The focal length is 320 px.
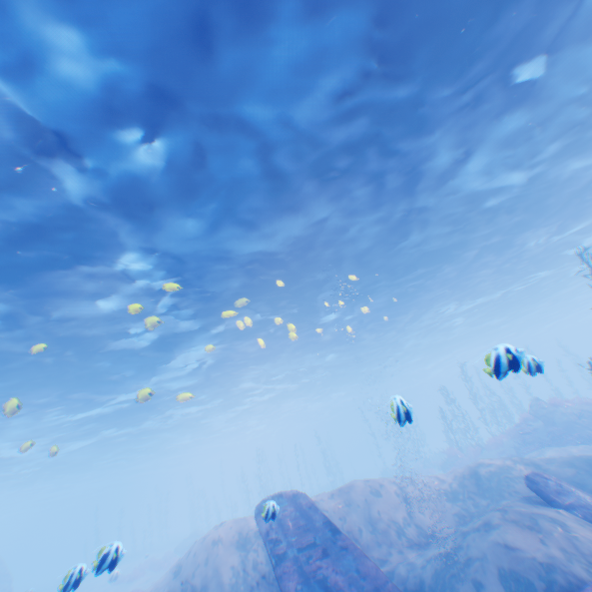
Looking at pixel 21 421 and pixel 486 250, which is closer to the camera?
pixel 486 250

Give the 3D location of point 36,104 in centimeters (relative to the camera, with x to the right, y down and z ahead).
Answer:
(-561, -414, 689)

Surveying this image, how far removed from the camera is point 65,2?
5.71 m

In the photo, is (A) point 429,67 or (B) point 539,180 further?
(B) point 539,180

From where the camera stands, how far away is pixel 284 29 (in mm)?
7023

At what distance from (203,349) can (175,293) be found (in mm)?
7671

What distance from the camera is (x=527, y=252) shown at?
22.9m

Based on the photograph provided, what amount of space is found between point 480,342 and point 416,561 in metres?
51.3

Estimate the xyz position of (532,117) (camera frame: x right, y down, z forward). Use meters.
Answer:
(8.51, -6.43, 11.52)

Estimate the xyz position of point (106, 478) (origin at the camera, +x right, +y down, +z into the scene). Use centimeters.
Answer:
(-3805, 3662, 6394)

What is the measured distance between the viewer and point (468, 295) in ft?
90.9

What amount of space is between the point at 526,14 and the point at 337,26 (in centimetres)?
523

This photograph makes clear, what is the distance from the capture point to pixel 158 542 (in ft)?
168

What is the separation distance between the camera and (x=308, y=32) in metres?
7.21

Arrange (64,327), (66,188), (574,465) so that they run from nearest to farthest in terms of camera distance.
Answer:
1. (66,188)
2. (574,465)
3. (64,327)

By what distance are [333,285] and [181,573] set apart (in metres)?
14.1

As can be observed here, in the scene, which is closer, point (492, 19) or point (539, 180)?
point (492, 19)

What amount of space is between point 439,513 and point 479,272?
59.0 ft

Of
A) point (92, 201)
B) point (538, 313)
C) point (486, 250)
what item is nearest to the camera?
point (92, 201)

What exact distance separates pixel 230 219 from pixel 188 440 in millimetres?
51015

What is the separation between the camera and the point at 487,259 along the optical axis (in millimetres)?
21871

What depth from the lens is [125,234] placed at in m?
10.7

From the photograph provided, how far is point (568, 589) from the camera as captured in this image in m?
5.94
